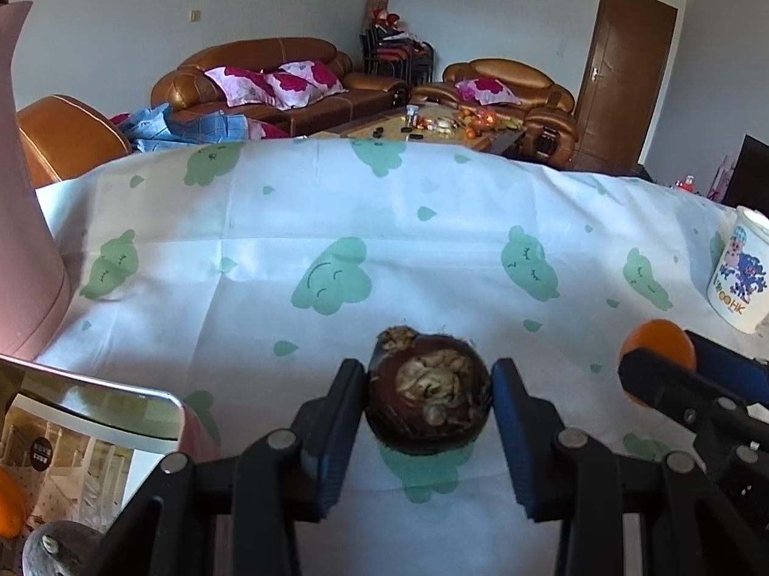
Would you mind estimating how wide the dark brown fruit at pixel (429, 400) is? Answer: 0.037m.
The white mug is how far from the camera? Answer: 0.243m.
